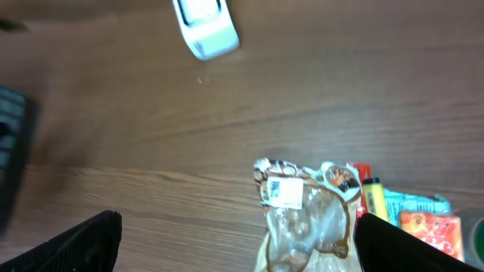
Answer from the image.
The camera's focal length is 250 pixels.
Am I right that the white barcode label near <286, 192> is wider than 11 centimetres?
No.
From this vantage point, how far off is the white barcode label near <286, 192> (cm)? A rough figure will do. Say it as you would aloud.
Thirty-four centimetres.
